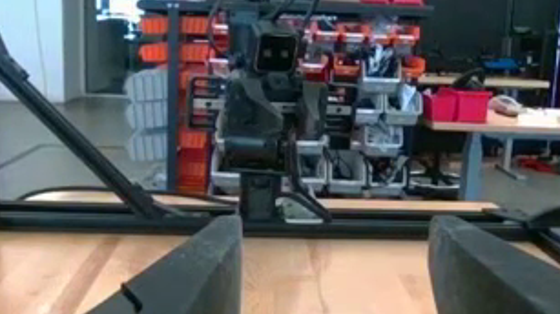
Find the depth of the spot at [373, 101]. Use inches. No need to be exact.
91
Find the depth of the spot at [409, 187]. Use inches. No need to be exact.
95
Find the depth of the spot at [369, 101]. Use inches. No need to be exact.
91
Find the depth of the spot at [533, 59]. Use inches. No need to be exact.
164
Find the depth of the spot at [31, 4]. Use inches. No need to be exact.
202
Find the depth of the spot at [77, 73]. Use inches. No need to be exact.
210
